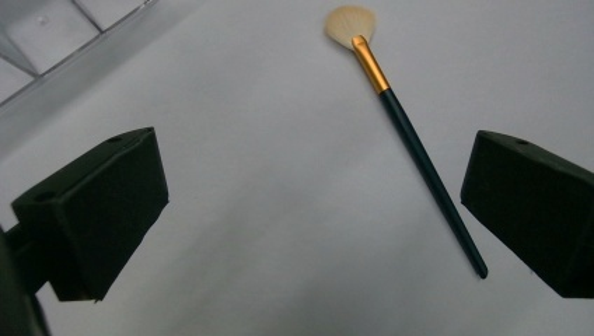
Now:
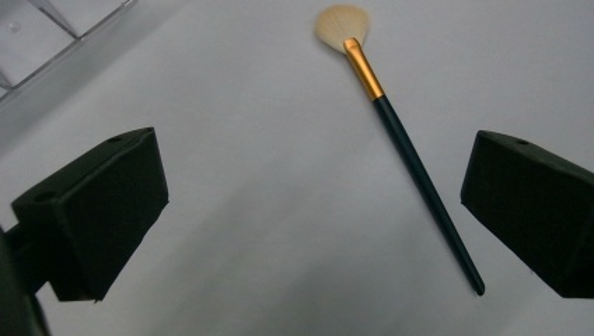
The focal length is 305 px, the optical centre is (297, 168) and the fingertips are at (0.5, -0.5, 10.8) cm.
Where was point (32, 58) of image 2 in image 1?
[57, 50]
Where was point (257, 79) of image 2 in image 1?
[268, 73]
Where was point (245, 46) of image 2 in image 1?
[259, 43]
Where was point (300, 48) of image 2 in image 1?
[310, 44]
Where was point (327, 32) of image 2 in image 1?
[336, 30]
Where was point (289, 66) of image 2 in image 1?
[300, 61]
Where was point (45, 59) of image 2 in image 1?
[69, 51]
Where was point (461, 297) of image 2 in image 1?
[465, 281]
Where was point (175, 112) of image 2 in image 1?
[188, 106]
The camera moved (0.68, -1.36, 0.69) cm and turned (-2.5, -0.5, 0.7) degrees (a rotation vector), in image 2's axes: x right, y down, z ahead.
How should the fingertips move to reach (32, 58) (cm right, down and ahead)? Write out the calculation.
In image 1: (57, 50)
Lens distortion: small
With the camera's turn undone = (57, 50) rotated by (2.5, 0.5, -0.7) degrees = (56, 38)
Shift in x = 56 - 32 = 24 px
Pixels from centre = 56 - 297 = -241 px
Depth = (focal length * move right - pixels from centre * move ahead) / shift = (305 * 0.68 - (-241) * 0.69) / 24 = (207.4 - (-166.29)) / 24 = 373.69 / 24 = 15.6 cm
Right of the camera: about -13.7 cm
Down from the camera: about -5.7 cm
From the fingertips = (right, down, depth) - fingertips = (-13.7, -5.7, 15.6) - (0.5, -0.5, 10.8) = (-14.2, -5.2, 4.8) cm
Between the fingers? no
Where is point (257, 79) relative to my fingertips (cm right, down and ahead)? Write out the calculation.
In image 1: (268, 73)
Lens distortion: small
With the camera's turn undone = (268, 73) rotated by (2.5, 0.5, -0.7) degrees = (269, 59)
Shift in y = 59 - 79 = -20 px
Pixels from centre = 59 - 168 = -109 px
Depth = (focal length * move down - pixels from centre * move ahead) / shift = (305 * (-1.36) - (-109) * 0.69) / (-20) = (-414.8 - (-75.21)) / (-20) = -339.59 / (-20) = 17.0 cm
Right of the camera = (x - centre x) * depth / focal length = (257 - 297) * 17.0 / 305 = -2.2 cm
Down from the camera = (y - centre y) * depth / focal length = (79 - 168) * 17.0 / 305 = -5.0 cm
From the fingertips = (right, down, depth) - fingertips = (-2.2, -5.0, 17.0) - (0.5, -0.5, 10.8) = (-2.7, -4.5, 6.2) cm
Between the fingers? no
